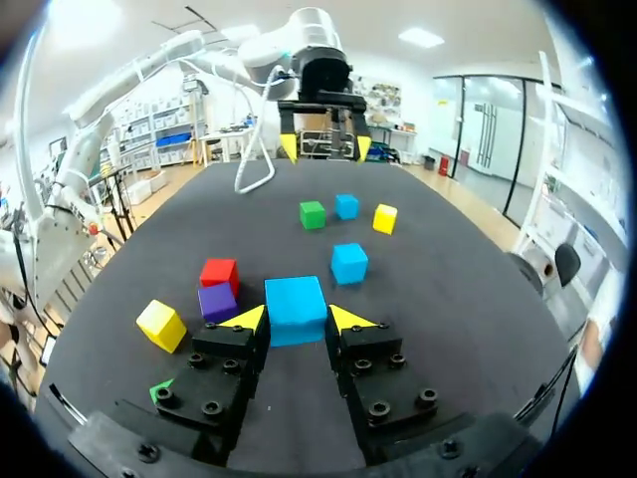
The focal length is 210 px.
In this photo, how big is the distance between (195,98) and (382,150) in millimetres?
4067

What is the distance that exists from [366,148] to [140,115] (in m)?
5.372

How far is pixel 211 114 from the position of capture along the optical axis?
3.553 metres

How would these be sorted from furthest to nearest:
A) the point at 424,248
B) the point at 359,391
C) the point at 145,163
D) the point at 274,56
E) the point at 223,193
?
the point at 145,163, the point at 223,193, the point at 274,56, the point at 424,248, the point at 359,391

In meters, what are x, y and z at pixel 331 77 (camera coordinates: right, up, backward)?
(0.039, 0.215, -0.234)

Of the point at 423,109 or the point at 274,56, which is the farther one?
the point at 423,109

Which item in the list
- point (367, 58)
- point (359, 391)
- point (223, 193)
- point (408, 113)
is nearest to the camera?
point (359, 391)

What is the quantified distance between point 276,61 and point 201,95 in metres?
4.375

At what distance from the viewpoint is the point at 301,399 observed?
0.380 ft

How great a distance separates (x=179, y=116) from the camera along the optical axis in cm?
333.6

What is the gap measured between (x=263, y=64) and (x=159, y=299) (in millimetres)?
429

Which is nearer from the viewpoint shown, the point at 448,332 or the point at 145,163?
the point at 448,332

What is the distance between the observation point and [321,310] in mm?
101

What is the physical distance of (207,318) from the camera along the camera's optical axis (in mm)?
146

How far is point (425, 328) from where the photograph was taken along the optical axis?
0.165m

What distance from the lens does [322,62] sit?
207mm

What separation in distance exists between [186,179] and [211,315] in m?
3.458

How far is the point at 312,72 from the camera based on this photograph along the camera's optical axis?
0.740 feet

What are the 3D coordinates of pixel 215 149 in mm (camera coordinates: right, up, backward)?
(-1660, 1524, -3485)

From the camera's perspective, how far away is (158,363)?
0.121 m

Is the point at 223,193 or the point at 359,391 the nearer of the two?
the point at 359,391

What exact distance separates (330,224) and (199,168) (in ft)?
12.764

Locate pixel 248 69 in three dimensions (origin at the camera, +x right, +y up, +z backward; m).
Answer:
(-0.116, 0.337, -0.330)
